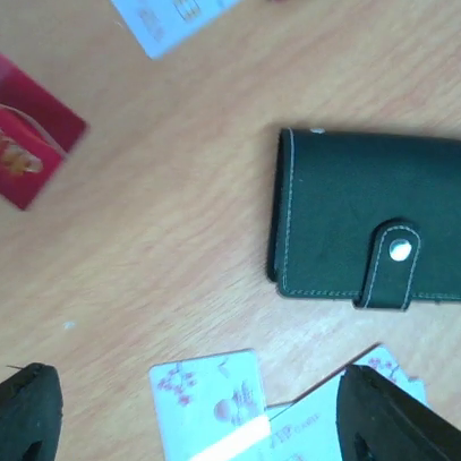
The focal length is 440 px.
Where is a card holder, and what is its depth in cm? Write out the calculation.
Pixel: (386, 221)
Opposite edges: (385, 308), (402, 136)
Span in the image = √((402 − 385)² + (308 − 136)²) = 173 px
True span ≈ 7.9 cm
Depth = focal length × true span ÷ span in the image = 440 × 7.9 ÷ 173 = 20.1 cm
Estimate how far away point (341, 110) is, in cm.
20.8
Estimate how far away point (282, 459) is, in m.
0.231
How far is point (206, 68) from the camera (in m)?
0.206
